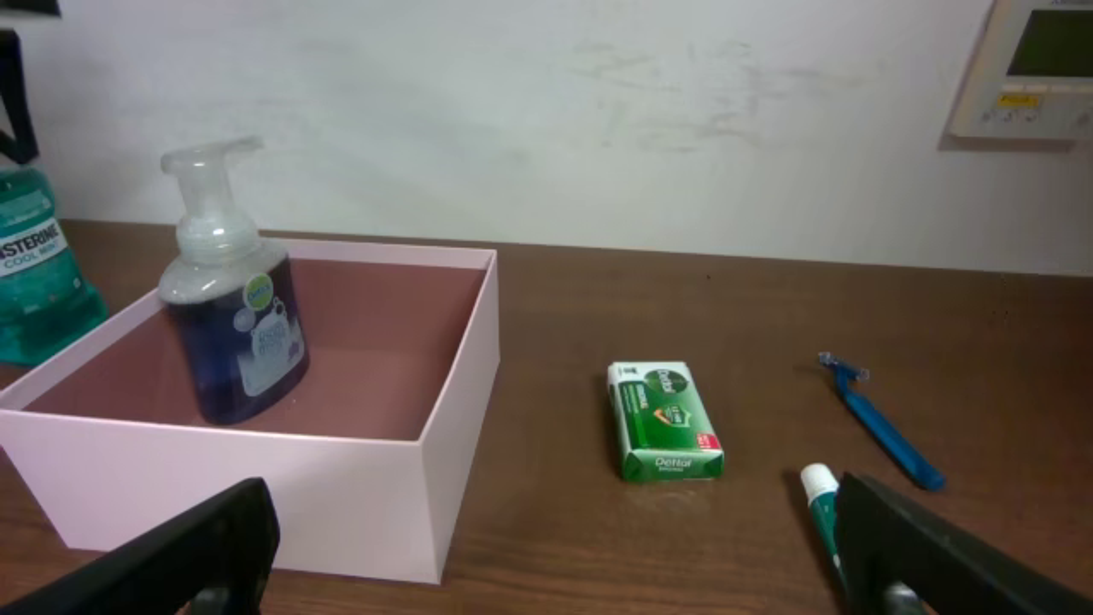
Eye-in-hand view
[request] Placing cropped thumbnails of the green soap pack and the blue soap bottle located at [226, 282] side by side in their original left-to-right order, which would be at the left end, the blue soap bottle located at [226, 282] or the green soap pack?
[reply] the blue soap bottle
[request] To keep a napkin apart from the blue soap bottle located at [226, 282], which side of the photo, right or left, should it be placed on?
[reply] right
